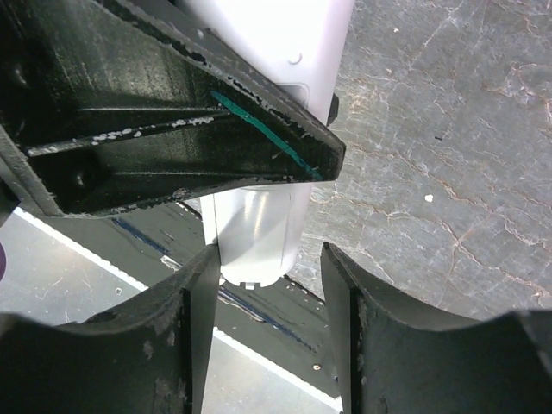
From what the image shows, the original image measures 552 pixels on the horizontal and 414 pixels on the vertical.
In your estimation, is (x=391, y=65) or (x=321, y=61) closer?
(x=321, y=61)

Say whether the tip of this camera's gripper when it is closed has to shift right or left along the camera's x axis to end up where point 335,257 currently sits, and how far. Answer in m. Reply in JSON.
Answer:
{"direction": "right", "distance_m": 0.024}

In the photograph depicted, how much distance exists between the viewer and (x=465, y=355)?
0.04 meters

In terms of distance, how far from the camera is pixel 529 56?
8.95 inches

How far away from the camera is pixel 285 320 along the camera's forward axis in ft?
1.23

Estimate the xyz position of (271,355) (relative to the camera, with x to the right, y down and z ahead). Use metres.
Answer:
(-0.004, 0.179, 0.405)

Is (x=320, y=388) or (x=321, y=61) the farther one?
(x=320, y=388)

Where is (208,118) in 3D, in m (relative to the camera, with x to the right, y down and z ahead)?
(-0.017, -0.022, 0.084)

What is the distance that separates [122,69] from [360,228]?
0.26 metres

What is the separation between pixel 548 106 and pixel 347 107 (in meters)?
0.14

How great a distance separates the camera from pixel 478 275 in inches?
12.61

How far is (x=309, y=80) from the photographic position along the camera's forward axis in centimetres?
8.8

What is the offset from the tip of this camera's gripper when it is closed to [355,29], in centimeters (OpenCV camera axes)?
(5.8, -14.1, 8.2)

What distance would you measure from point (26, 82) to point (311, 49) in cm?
6.6

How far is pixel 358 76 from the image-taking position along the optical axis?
9.66 inches

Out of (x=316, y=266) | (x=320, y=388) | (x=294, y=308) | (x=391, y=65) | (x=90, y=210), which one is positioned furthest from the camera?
(x=320, y=388)

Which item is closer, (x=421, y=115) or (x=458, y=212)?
(x=421, y=115)

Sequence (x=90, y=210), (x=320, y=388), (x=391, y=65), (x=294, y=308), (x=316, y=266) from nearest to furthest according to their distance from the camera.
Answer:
(x=90, y=210) < (x=391, y=65) < (x=316, y=266) < (x=294, y=308) < (x=320, y=388)

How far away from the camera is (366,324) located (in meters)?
0.08

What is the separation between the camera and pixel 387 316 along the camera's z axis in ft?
0.23

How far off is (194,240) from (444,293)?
25.5 cm

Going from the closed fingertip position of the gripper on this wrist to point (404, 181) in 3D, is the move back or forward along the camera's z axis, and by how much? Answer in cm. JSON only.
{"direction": "forward", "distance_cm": 13.2}

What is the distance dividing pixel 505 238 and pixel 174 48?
12.90 inches

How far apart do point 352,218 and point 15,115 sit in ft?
0.87

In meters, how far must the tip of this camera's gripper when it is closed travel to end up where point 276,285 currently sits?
0.21

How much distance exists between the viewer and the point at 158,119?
83 mm

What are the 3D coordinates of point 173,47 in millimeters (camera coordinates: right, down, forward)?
(-21, -33, 69)
